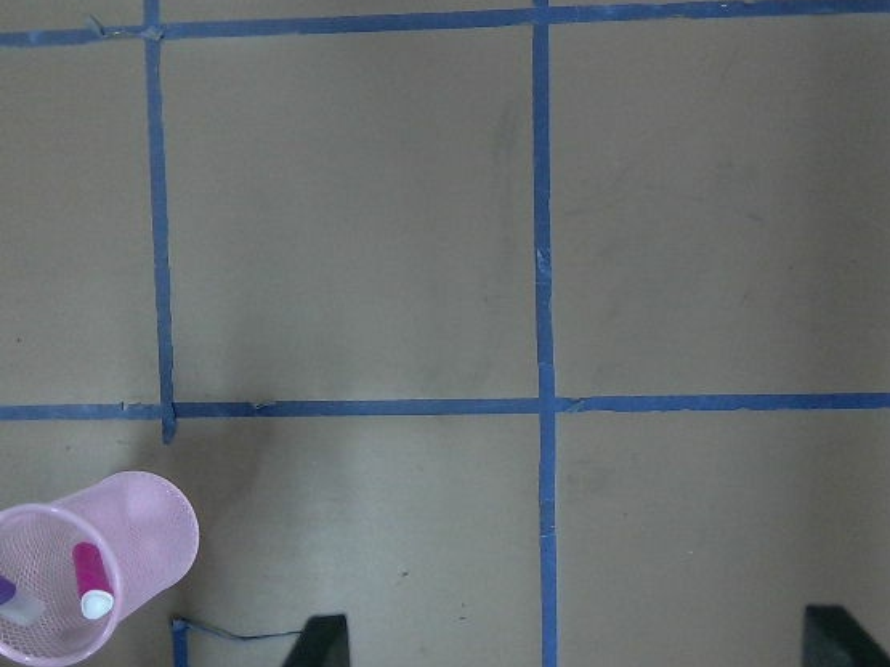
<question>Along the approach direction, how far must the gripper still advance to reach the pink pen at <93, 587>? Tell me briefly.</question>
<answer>Approx. 9.2 in.</answer>
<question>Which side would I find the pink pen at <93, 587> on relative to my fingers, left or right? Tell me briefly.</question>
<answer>left</answer>
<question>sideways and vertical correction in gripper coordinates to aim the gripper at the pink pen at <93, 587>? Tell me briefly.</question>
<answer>Move 9.5 in to the left and 3.7 in down.</answer>
